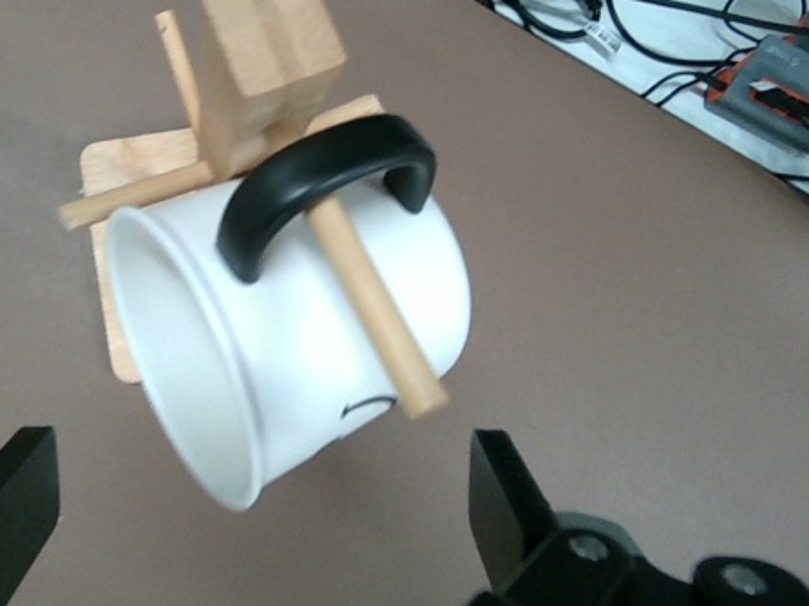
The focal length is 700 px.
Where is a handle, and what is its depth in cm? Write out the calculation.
Position in the image: (361, 149)
Edge pixels: (217, 236), (428, 145)
Span in the image = √((428 - 217)² + (236 - 145)²) = 230 px
Physical span ≈ 5.9 cm
Depth = focal length × physical span / span in the image = 700 × 5.9 / 230 = 18.0 cm
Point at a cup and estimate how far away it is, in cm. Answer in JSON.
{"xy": [259, 371], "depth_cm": 17.9}
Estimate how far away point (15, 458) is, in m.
0.134
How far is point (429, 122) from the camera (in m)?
0.524
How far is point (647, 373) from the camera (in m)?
0.512
